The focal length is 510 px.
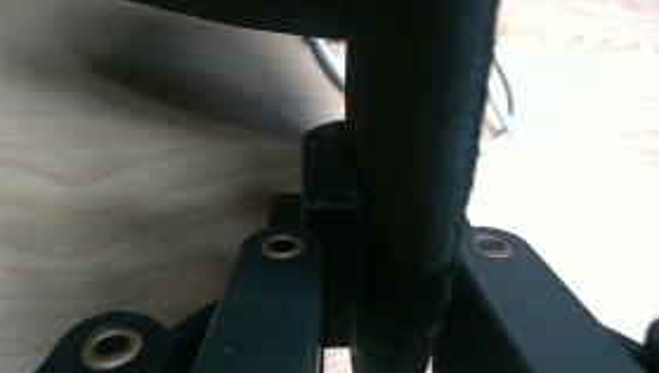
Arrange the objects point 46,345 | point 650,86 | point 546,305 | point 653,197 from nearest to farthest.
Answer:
point 546,305, point 46,345, point 653,197, point 650,86

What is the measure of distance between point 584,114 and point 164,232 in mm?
283

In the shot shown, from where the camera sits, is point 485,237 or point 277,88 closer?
point 485,237

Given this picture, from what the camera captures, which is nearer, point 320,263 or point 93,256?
point 320,263

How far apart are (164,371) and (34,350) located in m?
0.099

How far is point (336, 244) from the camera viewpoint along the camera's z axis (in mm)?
82

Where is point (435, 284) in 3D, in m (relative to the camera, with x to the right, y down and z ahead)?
(0.014, 0.013, 0.070)

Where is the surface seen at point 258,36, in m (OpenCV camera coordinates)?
(-0.034, -0.071, 0.237)

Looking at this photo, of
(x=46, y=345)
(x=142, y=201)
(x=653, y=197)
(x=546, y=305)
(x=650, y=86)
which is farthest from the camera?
(x=650, y=86)

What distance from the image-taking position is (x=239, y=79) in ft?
0.715

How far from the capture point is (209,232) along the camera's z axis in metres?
0.174

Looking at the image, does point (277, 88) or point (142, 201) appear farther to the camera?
point (277, 88)

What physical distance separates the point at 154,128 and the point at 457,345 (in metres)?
0.143

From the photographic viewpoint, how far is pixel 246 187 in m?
0.190

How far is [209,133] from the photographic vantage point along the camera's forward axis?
0.640ft

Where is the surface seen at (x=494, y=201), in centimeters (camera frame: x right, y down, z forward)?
(7.8, 0.7, 24.8)

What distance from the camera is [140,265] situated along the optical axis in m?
0.157

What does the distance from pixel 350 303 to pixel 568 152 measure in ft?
0.842

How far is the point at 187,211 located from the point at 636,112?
33.9cm

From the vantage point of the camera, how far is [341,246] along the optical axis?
83 mm

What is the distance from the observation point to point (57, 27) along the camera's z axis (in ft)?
0.622

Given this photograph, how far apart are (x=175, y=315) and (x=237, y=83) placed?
0.336 ft

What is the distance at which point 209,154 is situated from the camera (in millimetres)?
190
